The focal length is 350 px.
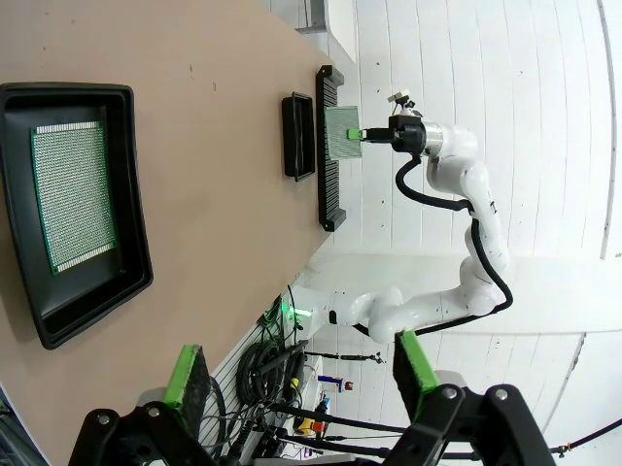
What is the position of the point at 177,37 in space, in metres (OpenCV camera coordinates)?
(-0.160, -0.240, 0.353)

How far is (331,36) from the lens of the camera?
3.731ft

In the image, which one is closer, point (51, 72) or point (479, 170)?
point (51, 72)

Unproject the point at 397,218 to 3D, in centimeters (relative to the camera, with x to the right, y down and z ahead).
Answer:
(54.9, -11.6, 215.8)

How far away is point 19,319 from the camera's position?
0.197 meters

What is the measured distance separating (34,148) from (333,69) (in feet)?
2.866

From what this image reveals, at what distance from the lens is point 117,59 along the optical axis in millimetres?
274

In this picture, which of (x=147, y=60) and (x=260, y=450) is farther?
(x=260, y=450)

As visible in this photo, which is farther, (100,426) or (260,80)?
(260,80)

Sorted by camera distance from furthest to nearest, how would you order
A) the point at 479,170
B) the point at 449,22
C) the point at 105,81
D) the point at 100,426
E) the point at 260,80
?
the point at 449,22 → the point at 479,170 → the point at 260,80 → the point at 105,81 → the point at 100,426

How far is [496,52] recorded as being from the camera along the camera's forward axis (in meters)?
1.730

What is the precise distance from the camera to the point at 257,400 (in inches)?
35.40

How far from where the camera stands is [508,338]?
2.087 meters

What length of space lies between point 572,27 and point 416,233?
1.784 meters

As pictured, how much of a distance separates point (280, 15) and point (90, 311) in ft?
7.916

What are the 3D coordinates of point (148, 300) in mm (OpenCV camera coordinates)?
(-176, 69, 350)

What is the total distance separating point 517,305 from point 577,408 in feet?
4.512

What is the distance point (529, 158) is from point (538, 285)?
2.671ft

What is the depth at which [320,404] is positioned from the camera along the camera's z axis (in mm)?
1358

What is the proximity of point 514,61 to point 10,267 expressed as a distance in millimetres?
2384

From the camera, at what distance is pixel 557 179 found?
70.61 inches

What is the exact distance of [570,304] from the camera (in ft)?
6.157

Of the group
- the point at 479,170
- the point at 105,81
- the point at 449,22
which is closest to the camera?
the point at 105,81
